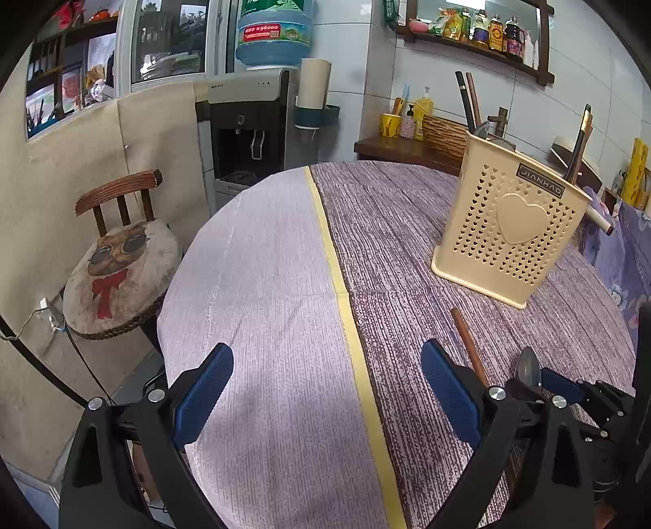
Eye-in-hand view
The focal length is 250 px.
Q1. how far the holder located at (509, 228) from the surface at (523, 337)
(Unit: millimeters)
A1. 114 mm

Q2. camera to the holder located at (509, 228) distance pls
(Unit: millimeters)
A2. 188 mm

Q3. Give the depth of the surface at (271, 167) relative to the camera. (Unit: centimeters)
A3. 75.7 cm

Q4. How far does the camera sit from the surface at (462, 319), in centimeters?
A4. 20.8 cm

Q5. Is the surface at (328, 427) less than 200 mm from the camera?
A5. yes

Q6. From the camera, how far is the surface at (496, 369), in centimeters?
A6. 17.0 cm

